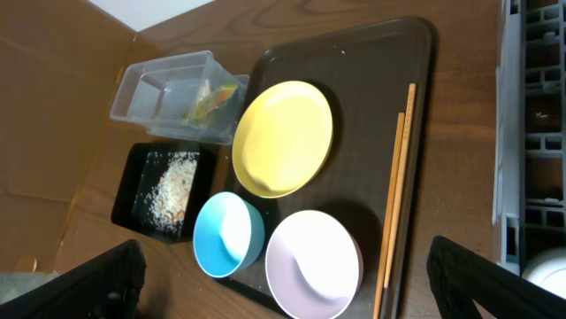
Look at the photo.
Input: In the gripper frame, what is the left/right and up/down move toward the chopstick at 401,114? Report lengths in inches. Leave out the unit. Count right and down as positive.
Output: [5.7, 1.0]
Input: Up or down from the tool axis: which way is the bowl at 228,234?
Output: down
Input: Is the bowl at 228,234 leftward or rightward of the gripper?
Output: left
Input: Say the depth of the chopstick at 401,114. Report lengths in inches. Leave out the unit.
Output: 13.6
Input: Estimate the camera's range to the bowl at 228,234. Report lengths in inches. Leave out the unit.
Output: 18.0
